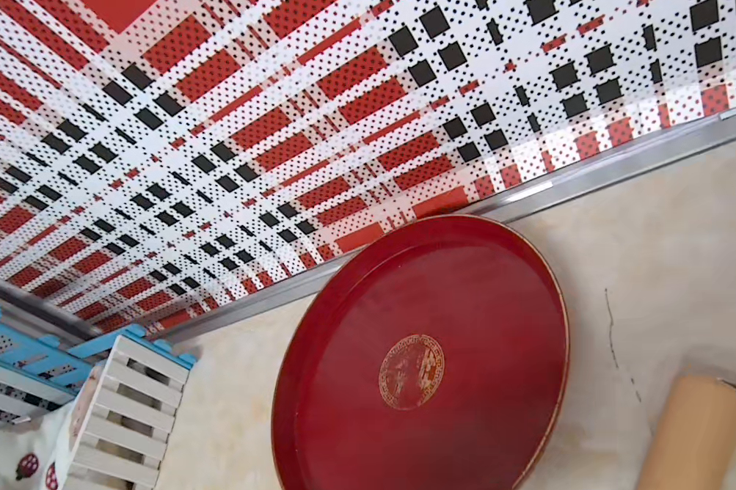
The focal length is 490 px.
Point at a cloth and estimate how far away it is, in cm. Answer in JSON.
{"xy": [4, 467], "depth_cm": 64.5}
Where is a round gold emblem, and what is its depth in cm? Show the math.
Position in the image: (409, 373)
Endpoints: (384, 399), (439, 344)
Apparent size = sqrt((439 - 384)^2 + (399 - 344)^2) = 78 px
Physical size: about 7.0 cm
Depth = focal length * physical size / apparent size = 490 * 7.0 / 78 = 44.0 cm
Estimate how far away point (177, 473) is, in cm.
57.8
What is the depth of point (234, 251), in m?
0.664
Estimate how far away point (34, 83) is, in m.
0.461
